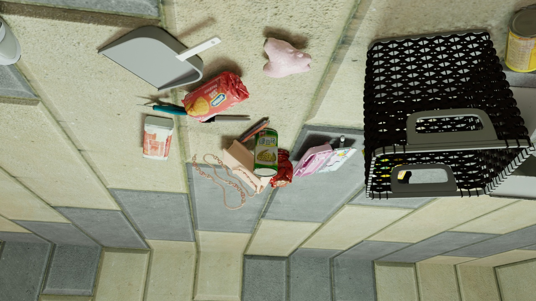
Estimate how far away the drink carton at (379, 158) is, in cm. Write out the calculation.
Edge pixels: (386, 138), (386, 184)
Physical size parallel to the image plane ≈ 13.9 cm
Size in pixels = 184 - 138 = 46 px
Focal length ≈ 380 px
Depth = focal length · physical size / size in pixels = 380 · 13.9 / 46 = 114.8 cm
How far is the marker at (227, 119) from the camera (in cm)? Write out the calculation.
Edge pixels: (205, 120), (250, 118)
Physical size parallel to the image plane ≈ 11.7 cm
Size in pixels = √((250 - 205)² + (120 - 118)²) = 45 px
Depth = focal length · physical size / size in pixels = 380 · 11.7 / 45 = 98.8 cm
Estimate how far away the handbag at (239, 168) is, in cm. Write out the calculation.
Edge pixels: (195, 154), (239, 208)
Physical size parallel to the image plane ≈ 20.3 cm
Size in pixels = √((239 - 195)² + (208 - 154)²) = 70 px
Depth = focal length · physical size / size in pixels = 380 · 20.3 / 70 = 110.2 cm
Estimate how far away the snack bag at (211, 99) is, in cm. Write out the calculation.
Edge pixels: (185, 111), (242, 81)
Physical size parallel to the image plane ≈ 14.3 cm
Size in pixels = √((242 - 185)² + (111 - 81)²) = 64 px
Depth = focal length · physical size / size in pixels = 380 · 14.3 / 64 = 84.9 cm
